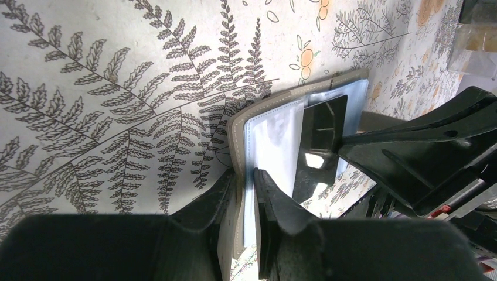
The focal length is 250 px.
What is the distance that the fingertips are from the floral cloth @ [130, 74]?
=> The gap is 0.082 m.
